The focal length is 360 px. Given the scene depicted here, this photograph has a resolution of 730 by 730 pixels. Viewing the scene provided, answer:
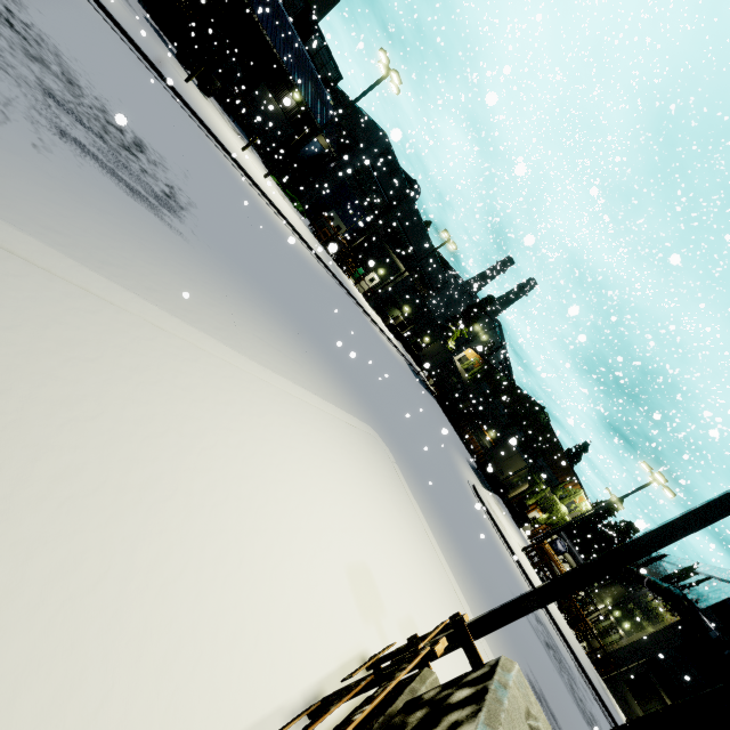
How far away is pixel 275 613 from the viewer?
3422 mm

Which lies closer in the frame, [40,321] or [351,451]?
[40,321]

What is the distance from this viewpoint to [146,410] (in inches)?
138

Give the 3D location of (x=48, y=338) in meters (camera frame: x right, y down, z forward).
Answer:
(-2.65, -0.22, 3.06)

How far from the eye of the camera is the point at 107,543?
8.25 feet

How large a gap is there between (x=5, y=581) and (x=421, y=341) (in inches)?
1805

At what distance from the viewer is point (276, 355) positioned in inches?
316

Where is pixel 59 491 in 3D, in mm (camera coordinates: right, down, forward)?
(-2044, 844, 2445)

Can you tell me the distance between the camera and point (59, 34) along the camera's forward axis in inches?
320

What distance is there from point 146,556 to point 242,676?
1.18 meters

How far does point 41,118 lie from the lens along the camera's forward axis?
5.47m

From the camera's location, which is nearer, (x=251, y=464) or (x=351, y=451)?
(x=251, y=464)

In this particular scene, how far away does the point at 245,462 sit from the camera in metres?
4.37

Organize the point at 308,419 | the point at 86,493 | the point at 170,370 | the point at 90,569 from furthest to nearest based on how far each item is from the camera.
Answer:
the point at 308,419
the point at 170,370
the point at 86,493
the point at 90,569

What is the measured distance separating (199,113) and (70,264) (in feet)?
54.0

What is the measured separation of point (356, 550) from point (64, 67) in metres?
10.7

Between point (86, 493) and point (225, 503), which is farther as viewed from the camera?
point (225, 503)

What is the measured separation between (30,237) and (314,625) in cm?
473

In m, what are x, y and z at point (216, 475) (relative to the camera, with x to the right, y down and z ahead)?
(-1.55, 1.15, 3.81)

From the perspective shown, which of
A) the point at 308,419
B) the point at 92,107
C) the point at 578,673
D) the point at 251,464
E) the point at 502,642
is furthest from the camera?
the point at 578,673

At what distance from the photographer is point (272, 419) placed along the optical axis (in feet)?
18.2

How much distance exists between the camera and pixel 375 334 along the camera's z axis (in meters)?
28.5

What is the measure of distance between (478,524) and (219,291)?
1643 centimetres
